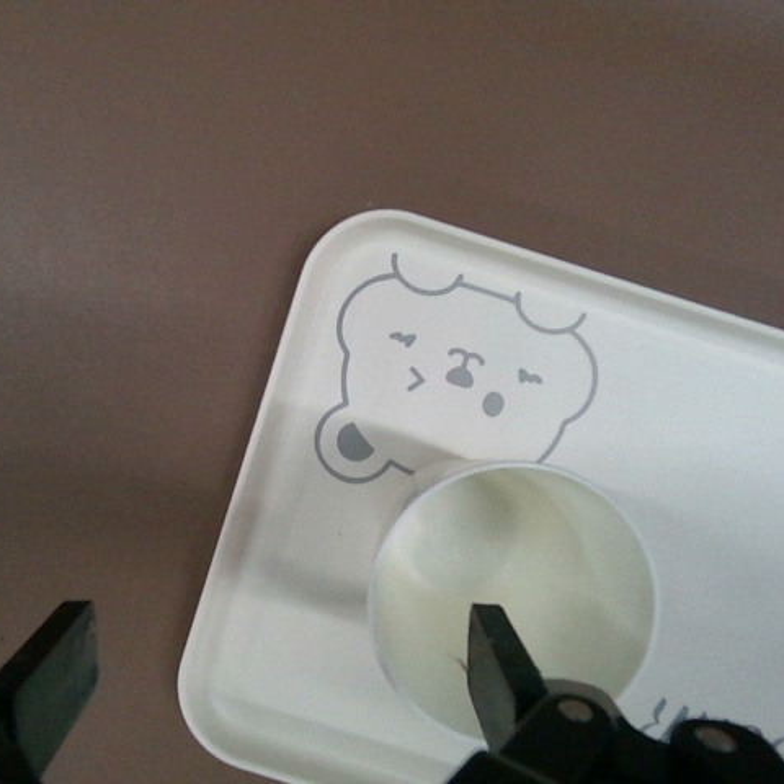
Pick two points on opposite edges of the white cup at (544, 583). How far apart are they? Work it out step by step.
Real size ~ 8.0 cm
Endpoints: (374, 633), (646, 554)
Size in the image = sqrt((646 - 374)**2 + (633 - 554)**2) = 283 px
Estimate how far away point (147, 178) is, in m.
0.250
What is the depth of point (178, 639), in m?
0.254
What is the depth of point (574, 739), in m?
0.099
